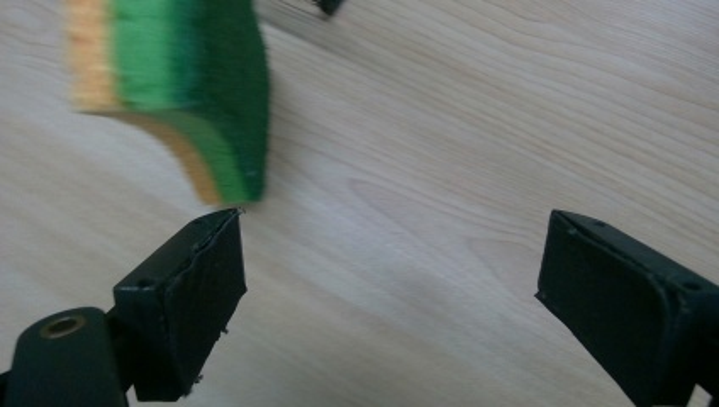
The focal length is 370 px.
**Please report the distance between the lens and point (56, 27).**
7.3 inches

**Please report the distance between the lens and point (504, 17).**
7.8 inches

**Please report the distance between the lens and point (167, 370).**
2.5 inches

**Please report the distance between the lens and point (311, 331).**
6.0 inches

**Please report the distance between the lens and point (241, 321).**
6.0 inches

